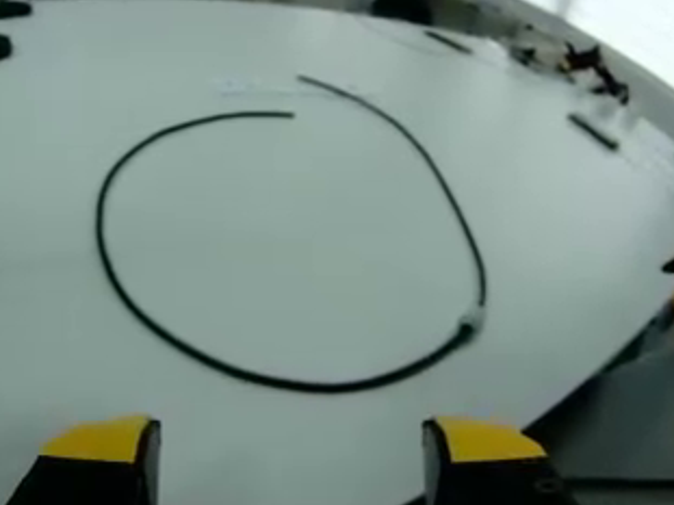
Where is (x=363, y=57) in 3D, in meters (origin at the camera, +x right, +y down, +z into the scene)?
(0.063, -0.423, 0.940)

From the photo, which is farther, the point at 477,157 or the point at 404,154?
the point at 477,157

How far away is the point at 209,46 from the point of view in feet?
2.520

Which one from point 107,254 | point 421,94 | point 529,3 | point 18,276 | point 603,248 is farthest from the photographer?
point 529,3

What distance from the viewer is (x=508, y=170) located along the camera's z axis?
70.4 centimetres

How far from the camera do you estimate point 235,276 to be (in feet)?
1.252

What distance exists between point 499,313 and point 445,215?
152 millimetres

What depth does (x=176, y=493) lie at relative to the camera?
0.237 m

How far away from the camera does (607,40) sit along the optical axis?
208.4 cm

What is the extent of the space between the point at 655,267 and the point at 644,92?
1949 mm

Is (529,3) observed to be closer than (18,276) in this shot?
No

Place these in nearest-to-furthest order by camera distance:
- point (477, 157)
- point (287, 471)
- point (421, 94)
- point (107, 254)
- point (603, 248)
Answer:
point (287, 471) → point (107, 254) → point (603, 248) → point (477, 157) → point (421, 94)

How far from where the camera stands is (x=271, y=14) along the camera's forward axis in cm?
104.3

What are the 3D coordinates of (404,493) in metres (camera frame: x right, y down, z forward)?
(0.048, 0.163, 0.279)

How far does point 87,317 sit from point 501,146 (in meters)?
0.720

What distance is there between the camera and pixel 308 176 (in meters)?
0.524

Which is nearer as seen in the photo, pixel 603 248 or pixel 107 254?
pixel 107 254

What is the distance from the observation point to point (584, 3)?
2.119m

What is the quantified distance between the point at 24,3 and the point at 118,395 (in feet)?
3.073

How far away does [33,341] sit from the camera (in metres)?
0.272

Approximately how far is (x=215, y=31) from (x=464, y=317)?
2.511ft

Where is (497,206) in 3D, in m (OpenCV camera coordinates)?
(0.221, -0.059, 0.603)

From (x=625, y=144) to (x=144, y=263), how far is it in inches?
52.54
